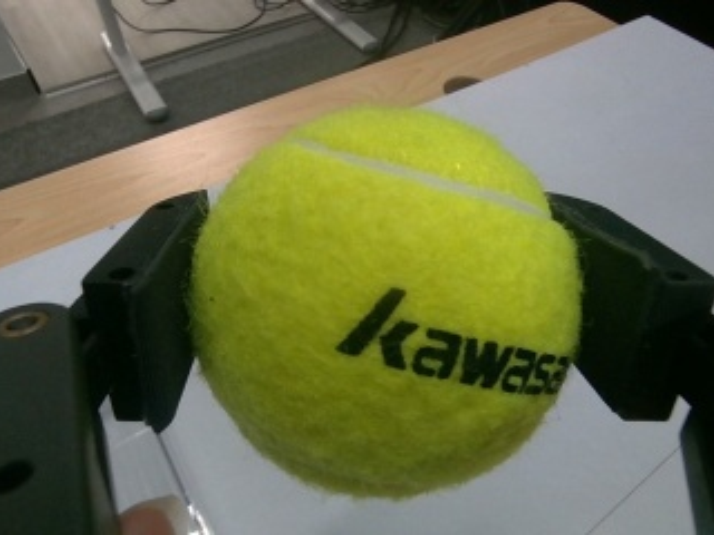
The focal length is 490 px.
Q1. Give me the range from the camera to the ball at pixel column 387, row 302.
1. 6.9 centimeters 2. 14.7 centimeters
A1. 1.

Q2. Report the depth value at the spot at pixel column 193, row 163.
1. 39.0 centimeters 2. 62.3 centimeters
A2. 1.

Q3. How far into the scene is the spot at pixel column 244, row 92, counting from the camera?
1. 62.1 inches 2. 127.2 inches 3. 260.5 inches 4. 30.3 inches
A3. 1.

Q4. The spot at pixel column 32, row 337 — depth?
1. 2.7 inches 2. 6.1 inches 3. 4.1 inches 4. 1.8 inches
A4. 1.

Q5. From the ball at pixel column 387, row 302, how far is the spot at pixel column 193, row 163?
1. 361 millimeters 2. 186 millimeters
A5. 1.

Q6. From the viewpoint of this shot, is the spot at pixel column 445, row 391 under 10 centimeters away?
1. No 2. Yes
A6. 2.

